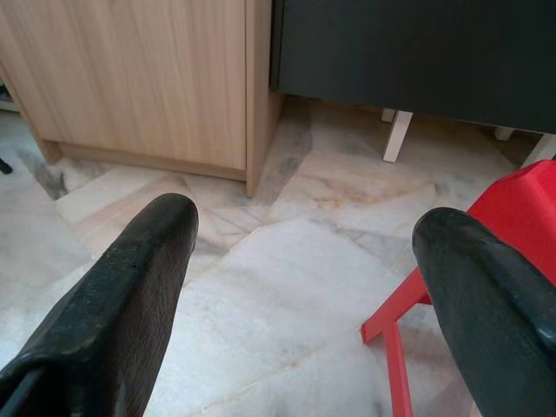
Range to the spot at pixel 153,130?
Around 32.1 inches

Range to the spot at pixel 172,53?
Around 26.7 inches

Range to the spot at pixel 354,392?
Around 23.4 inches

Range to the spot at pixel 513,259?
Around 2.7 inches

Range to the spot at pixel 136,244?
Around 2.8 inches

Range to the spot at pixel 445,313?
Around 3.4 inches

